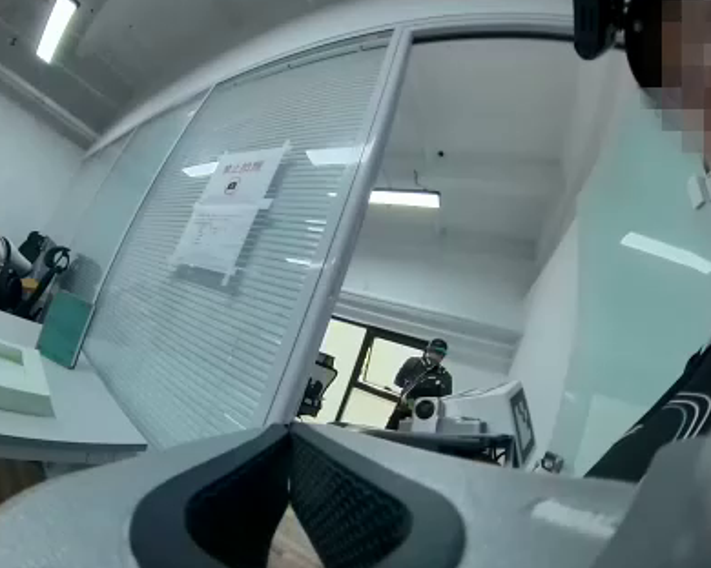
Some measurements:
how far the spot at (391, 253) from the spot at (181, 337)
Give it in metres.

3.16 m.

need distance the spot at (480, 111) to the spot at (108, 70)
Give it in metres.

4.34 m.

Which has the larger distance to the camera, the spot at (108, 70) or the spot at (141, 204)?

The spot at (108, 70).

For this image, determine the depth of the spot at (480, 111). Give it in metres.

2.09 m.

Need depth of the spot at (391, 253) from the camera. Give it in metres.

3.63 m.

